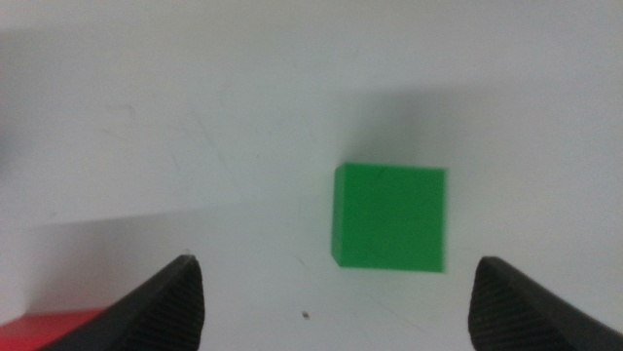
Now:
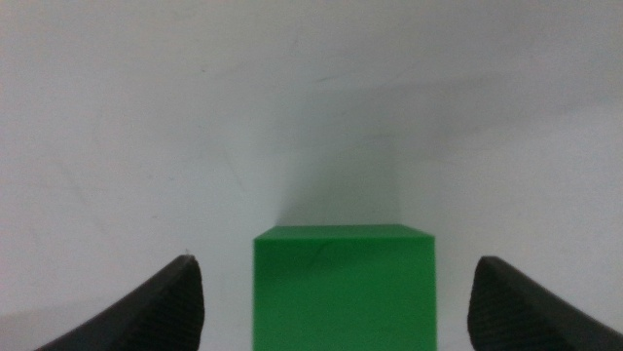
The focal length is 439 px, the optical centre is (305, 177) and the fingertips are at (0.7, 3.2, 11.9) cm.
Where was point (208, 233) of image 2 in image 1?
[293, 171]
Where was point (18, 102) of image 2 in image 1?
[170, 78]
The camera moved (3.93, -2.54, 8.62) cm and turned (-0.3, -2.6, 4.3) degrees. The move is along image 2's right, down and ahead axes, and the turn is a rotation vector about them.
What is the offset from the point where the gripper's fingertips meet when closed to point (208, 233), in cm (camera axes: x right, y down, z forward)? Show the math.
In image 1: (293, 171)
Lens distortion: small
With the camera's turn undone = (293, 171) rotated by (0.3, 2.6, -4.3) degrees = (312, 169)
Disparity in x = 312 − 208 = 104 px
Pixels from centre = 312 − 305 = 7 px
Depth = (focal length × move right − pixels from centre × move ahead) / disparity = (439 × 3.93 − 7 × 8.62) / 104 = (1725.27 − 60.34) / 104 = 1664.93 / 104 = 16.0 cm
Right of the camera = (x − centre x) × depth / focal length = (208 − 305) × 16.0 / 439 = -3.5 cm
Down from the camera = (y − centre y) × depth / focal length = (233 − 177) × 16.0 / 439 = 2.0 cm
From the fingertips = (right, down, depth) − fingertips = (-3.5, 2.0, 16.0) − (0.7, 3.2, 11.9) = (-4.2, -1.2, 4.1) cm
Between the fingers? no
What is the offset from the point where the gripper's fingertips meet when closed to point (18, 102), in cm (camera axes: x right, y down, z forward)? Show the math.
In image 1: (170, 78)
Lens distortion: small
With the camera's turn undone = (170, 78) rotated by (0.3, 2.6, -4.3) degrees = (184, 86)
Disparity in x = 184 − 18 = 166 px
Pixels from centre = 184 − 305 = -121 px
Depth = (focal length × move right − pixels from centre × move ahead) / disparity = (439 × 3.93 − (-121) × 8.62) / 166 = (1725.27 − (-1043.02)) / 166 = 2768.29 / 166 = 16.7 cm
Right of the camera = (x − centre x) × depth / focal length = (18 − 305) × 16.7 / 439 = -10.9 cm
Down from the camera = (y − centre y) × depth / focal length = (102 − 177) × 16.7 / 439 = -2.9 cm
From the fingertips = (right, down, depth) − fingertips = (-10.9, -2.9, 16.7) − (0.7, 3.2, 11.9) = (-11.6, -6.1, 4.8) cm
Between the fingers? no
